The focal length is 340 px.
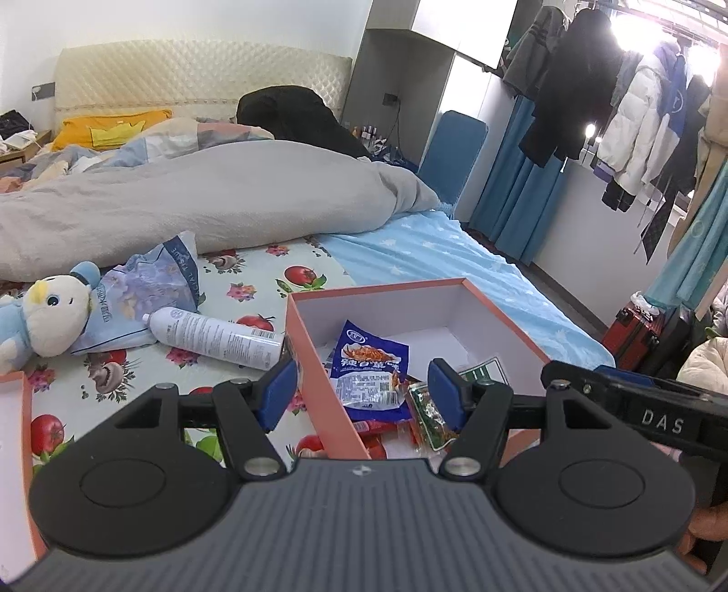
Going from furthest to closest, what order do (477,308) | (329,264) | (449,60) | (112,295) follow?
(449,60)
(329,264)
(477,308)
(112,295)

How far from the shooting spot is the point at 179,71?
1379mm

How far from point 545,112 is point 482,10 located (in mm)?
946

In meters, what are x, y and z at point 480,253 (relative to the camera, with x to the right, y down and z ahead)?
(0.375, -0.103, 1.040)

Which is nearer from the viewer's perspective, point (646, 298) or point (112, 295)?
point (112, 295)

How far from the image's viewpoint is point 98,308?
0.399 metres

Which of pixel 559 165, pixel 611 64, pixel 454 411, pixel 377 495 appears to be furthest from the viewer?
pixel 559 165

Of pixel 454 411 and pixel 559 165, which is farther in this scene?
pixel 559 165

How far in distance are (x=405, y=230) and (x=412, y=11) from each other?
4.438 feet

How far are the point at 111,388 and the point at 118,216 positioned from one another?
0.397m

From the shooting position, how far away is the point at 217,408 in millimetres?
82

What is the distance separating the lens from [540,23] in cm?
109.2

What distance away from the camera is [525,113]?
202.6 cm

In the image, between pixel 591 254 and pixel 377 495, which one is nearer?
pixel 377 495

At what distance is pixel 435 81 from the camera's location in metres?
1.803

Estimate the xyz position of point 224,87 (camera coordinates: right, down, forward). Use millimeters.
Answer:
(-780, -1116, 1569)

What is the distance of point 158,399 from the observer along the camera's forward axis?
0.081 m

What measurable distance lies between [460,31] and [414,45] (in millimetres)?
361

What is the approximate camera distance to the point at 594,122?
1.165 meters

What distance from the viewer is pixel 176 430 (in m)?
0.067

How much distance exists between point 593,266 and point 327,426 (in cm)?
230.0

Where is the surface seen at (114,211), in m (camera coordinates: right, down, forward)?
(-0.547, -0.163, 0.588)

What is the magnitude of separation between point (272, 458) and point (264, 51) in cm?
210.2
